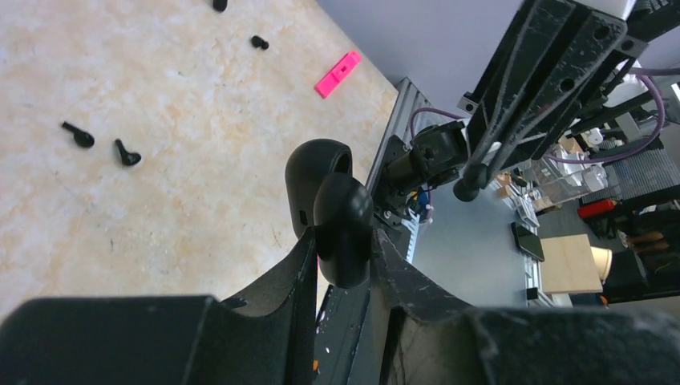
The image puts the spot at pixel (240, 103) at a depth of 0.467 meters.
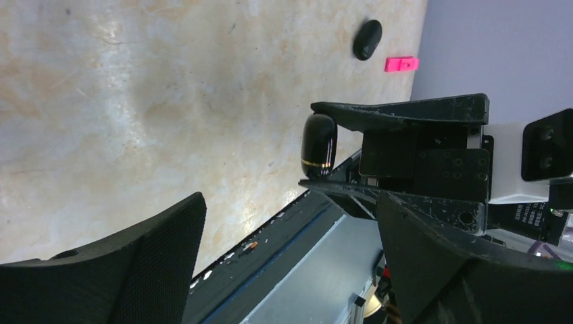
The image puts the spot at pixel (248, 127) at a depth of 0.302 meters.
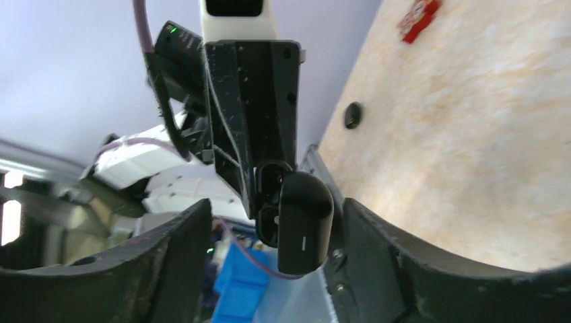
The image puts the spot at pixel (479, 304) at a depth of 0.050 meters.
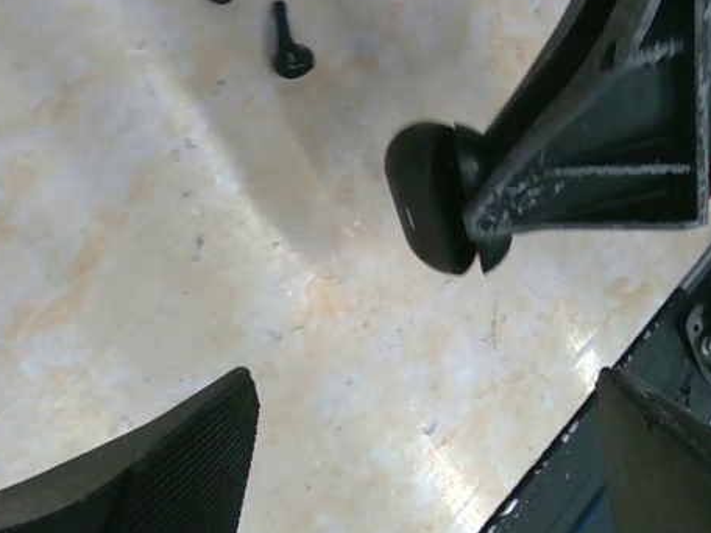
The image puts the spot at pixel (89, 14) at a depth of 0.255 meters.
